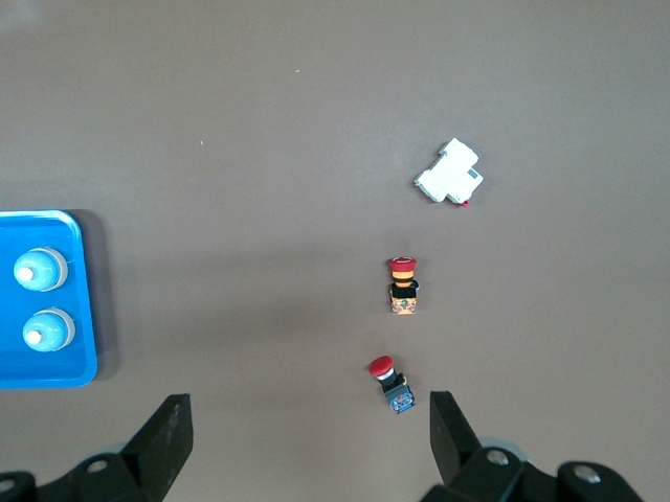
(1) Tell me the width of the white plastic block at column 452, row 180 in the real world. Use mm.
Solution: 80 mm, roughly.
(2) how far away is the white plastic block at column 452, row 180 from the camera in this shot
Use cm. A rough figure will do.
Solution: About 54 cm.
